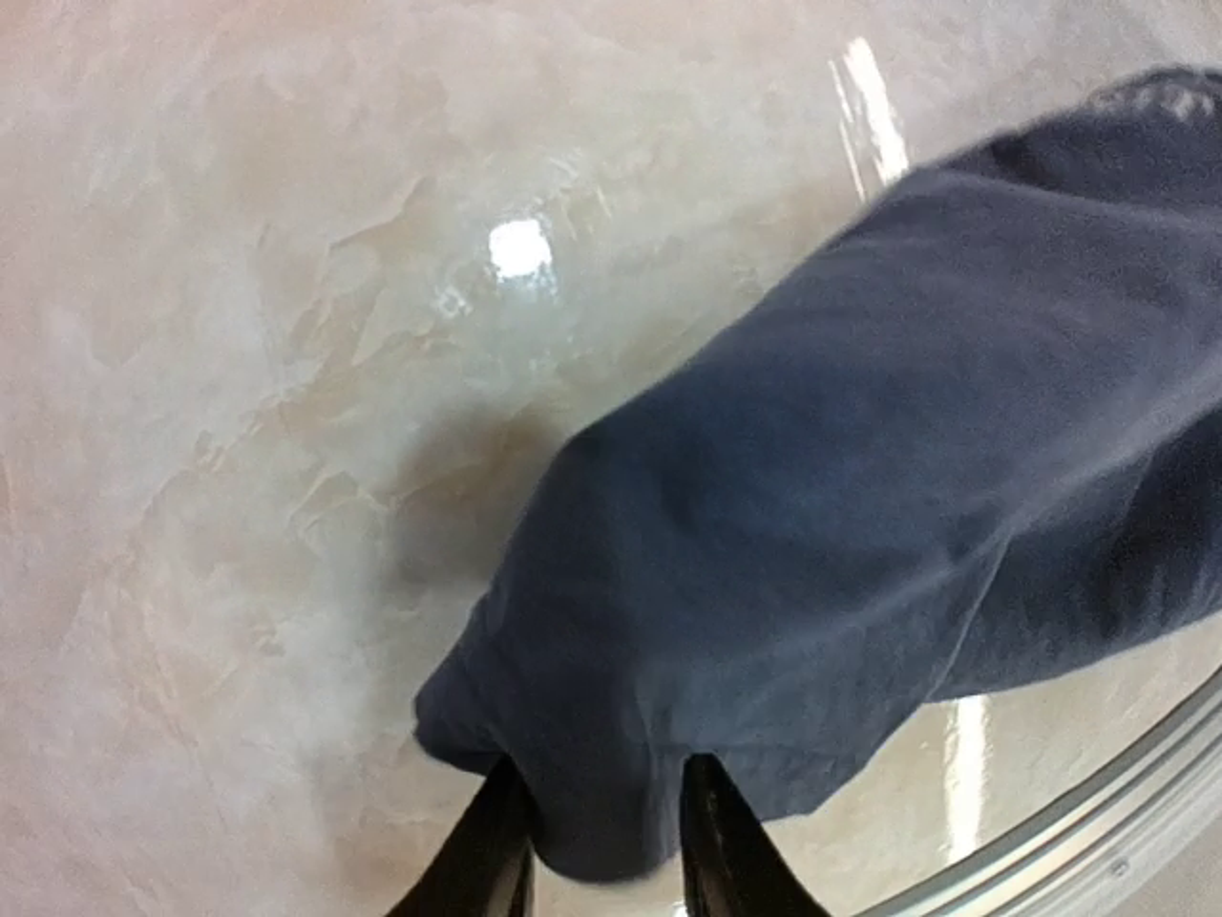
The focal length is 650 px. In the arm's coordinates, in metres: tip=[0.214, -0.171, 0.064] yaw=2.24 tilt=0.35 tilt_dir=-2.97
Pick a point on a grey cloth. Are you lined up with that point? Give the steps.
Grey cloth: at (930, 482)
Going straight down, the gripper lands at: (563, 628)
Offset right in the picture ≈ 0.099 m
Offset up in the picture ≈ 0.034 m
Picture right, in the arm's axes = (cos(yaw), sin(yaw)) = (cos(2.24), sin(2.24)) = (-0.620, 0.784)
Picture up, in the arm's axes = (-sin(yaw), cos(yaw)) = (-0.784, -0.620)
Move = offset right × picture right + offset up × picture up = 0.099 × (-0.620, 0.784) + 0.034 × (-0.784, -0.620) = (-0.088, 0.057) m
Goal = tip + move = (0.214, -0.171) + (-0.088, 0.057) = (0.126, -0.114) m
Length of the move = √((-0.088)² + 0.057²) = 0.105 m
Lined up (within 0.02 m)? 0.105 ≥ 0.02, so no
